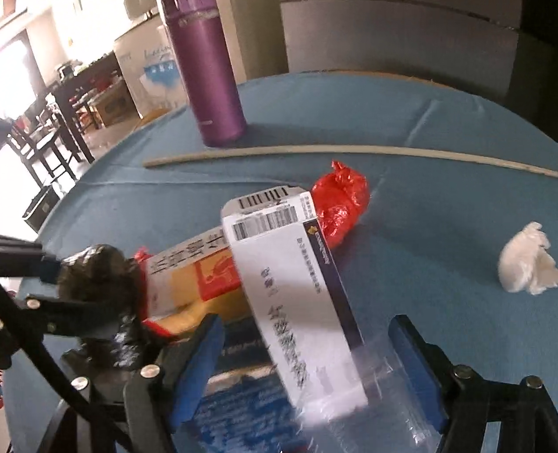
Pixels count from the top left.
So how far away from us is the spot at pixel (274, 247) in this picture? In cm, please. Number only.
Answer: 11.9
how far the white barcoded box at (295, 308) from the spot at pixel (473, 419)
In cm, please. Number only.
Answer: 8.5
Find the depth of the spot at pixel (208, 55). In cm, please. Number only.
Answer: 24.1
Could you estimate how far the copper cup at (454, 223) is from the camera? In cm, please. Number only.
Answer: not visible
